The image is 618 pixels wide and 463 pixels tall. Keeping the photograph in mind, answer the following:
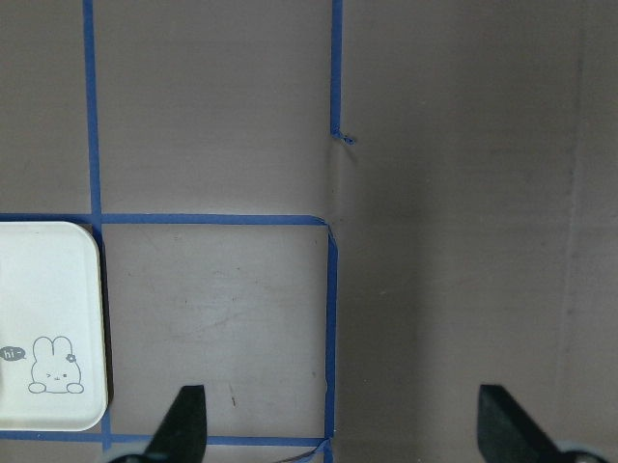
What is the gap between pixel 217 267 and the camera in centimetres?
46.2

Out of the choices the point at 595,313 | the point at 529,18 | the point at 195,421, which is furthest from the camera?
the point at 595,313

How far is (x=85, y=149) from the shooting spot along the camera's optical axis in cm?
44.9

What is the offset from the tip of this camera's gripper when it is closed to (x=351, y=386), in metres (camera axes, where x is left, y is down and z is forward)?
(-0.031, 0.105, 0.315)

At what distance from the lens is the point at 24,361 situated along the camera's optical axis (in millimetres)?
476

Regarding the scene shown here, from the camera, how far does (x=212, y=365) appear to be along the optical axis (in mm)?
474

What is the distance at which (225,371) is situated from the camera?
475 mm

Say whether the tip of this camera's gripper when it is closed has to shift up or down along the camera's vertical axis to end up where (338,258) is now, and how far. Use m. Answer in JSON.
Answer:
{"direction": "up", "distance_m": 0.031}

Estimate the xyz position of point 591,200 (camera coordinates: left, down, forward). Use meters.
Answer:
(-0.281, -0.033, 0.449)

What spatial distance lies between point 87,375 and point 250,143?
0.990 ft

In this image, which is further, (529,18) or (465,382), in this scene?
(465,382)

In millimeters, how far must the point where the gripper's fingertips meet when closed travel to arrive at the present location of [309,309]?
307

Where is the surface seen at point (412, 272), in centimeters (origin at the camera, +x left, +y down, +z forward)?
(-10.4, 4.0, 46.0)

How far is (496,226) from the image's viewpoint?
0.453 meters

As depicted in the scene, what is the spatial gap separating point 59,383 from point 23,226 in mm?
172

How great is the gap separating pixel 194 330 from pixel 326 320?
139mm

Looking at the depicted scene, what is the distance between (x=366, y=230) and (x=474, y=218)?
0.359 ft

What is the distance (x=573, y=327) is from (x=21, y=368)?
22.99 inches

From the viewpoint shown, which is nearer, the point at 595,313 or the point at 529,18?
the point at 529,18

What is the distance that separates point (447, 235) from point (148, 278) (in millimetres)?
311

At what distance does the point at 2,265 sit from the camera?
0.463 m

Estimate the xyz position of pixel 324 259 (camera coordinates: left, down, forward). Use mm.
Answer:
(-14, 27, 459)

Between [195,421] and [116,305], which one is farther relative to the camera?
[116,305]

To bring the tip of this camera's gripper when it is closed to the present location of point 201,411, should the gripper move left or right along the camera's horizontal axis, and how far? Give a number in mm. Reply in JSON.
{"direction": "left", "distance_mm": 47}

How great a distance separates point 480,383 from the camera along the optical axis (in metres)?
0.473

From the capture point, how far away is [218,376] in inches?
18.73

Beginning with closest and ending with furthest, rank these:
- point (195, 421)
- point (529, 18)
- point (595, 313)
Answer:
point (195, 421) < point (529, 18) < point (595, 313)
